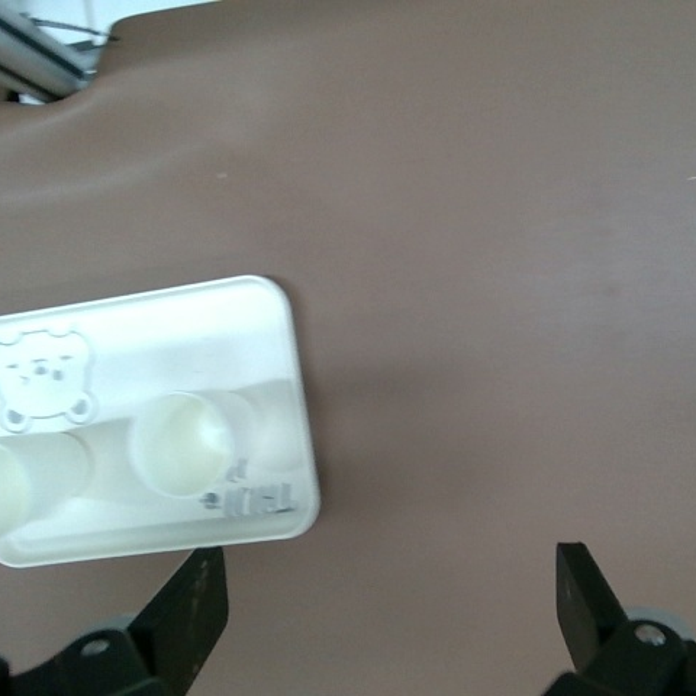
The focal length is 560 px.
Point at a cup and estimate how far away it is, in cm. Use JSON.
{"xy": [16, 477], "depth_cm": 40.6}
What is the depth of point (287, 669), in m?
0.477
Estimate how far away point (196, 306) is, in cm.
47.0
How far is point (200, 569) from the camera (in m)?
0.133
